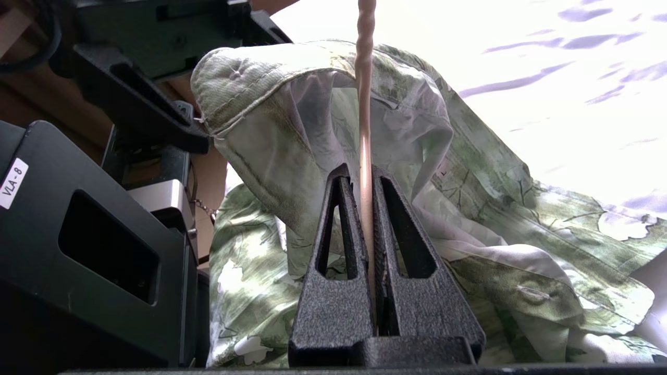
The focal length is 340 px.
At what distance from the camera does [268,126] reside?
150 mm

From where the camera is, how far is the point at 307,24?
646 millimetres

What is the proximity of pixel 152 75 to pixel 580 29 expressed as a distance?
45.0 centimetres

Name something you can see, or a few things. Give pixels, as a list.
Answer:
- hanger (362, 78)

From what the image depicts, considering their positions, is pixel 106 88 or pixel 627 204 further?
pixel 627 204

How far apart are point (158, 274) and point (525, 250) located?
0.378m

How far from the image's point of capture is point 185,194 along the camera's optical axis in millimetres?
523

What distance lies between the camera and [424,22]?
509 mm

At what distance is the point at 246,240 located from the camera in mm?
403

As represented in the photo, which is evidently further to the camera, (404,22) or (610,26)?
(404,22)

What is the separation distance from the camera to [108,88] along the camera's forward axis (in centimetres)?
14.6

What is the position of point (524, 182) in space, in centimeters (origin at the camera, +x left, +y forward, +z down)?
(-16.5, 28.7, -0.5)

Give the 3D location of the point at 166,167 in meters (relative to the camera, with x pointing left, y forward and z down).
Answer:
(0.282, 0.556, -0.035)

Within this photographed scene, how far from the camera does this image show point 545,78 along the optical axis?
364 mm

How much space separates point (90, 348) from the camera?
0.289m

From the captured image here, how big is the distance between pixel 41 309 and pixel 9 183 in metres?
0.092

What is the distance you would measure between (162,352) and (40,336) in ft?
0.398

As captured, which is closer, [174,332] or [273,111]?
[273,111]
